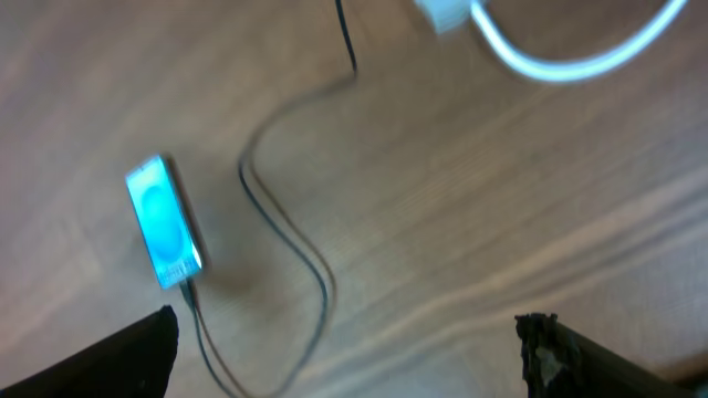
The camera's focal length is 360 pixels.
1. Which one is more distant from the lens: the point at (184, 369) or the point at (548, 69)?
point at (184, 369)
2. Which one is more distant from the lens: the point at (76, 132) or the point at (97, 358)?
point at (76, 132)
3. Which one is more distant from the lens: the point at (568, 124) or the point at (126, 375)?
point at (568, 124)
